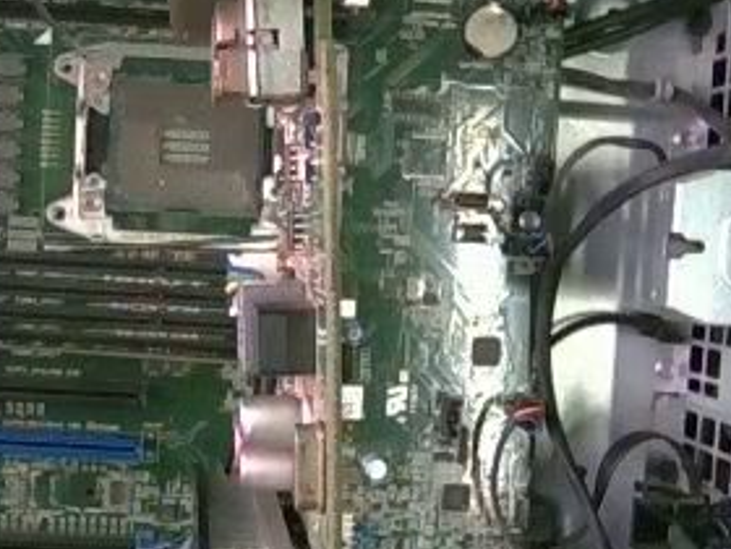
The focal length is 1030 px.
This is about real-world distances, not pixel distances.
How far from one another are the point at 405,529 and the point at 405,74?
176mm

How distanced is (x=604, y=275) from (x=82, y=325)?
20.8cm

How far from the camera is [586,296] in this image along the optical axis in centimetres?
42.6

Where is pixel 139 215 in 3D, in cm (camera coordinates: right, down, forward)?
(-8.6, -2.2, 38.4)

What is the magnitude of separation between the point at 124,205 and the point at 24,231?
0.129ft

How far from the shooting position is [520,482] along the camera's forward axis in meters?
0.416

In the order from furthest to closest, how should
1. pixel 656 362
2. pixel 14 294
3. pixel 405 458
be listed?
pixel 656 362 → pixel 405 458 → pixel 14 294

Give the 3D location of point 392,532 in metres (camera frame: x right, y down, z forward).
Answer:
(0.010, 0.101, 0.408)

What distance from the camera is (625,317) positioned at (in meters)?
0.430

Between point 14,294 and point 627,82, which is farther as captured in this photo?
point 627,82

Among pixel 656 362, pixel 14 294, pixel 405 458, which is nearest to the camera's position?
pixel 14 294

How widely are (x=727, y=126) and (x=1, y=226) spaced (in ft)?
0.906

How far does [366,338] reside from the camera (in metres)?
0.402

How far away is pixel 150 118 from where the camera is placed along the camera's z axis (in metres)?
0.383

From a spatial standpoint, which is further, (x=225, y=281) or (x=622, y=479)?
(x=622, y=479)

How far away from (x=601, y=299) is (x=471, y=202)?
2.84 inches

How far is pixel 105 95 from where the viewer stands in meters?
0.379

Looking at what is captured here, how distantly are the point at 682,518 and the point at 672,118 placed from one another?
0.538ft

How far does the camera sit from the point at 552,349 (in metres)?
0.421

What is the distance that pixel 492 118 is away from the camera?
40.8 centimetres

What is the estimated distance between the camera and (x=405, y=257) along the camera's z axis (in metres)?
0.404

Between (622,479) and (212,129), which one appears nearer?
(212,129)

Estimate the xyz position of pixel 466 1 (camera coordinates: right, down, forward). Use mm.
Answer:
(37, -104, 404)
